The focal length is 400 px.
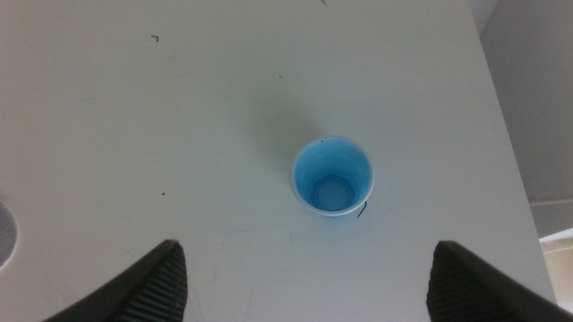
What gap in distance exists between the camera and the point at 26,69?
52.9 centimetres

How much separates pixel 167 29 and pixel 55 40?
155mm

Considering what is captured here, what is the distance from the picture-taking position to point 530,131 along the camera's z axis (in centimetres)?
65.7

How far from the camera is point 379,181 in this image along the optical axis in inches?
16.92

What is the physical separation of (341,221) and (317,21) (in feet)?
0.83

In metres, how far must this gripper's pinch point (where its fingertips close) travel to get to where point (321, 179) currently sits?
0.31

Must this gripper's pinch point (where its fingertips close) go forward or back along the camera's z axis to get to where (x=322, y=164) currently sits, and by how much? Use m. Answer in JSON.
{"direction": "forward", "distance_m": 0.277}

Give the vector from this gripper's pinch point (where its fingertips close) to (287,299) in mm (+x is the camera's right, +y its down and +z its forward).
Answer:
(-6, 106, 283)

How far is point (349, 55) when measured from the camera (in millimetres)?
487

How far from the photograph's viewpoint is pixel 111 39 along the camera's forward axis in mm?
533

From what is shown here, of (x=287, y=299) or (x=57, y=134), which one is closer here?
(x=287, y=299)

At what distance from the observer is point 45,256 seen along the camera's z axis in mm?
439

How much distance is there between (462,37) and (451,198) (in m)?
0.20

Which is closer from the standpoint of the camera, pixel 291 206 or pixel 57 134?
pixel 291 206

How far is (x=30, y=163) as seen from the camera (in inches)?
18.82

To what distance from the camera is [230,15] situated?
0.53m

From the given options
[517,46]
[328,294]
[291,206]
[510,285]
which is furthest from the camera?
[517,46]

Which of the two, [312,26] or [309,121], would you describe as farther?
[312,26]

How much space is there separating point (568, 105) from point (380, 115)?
1.004ft

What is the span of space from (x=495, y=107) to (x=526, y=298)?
411 millimetres

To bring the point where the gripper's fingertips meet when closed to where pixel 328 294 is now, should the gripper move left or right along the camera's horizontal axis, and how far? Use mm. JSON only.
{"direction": "right", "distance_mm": 34}

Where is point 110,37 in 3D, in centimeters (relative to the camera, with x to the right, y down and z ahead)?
(-23.1, -16.2, 53.5)

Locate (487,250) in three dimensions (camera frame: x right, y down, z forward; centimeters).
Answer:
(19.4, 8.8, 39.3)

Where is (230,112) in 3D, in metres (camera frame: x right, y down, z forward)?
(-0.066, -0.057, 0.479)

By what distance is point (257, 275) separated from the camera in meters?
0.41

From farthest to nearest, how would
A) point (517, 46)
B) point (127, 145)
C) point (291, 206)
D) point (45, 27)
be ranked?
point (517, 46)
point (45, 27)
point (127, 145)
point (291, 206)

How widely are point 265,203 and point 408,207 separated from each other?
0.15m
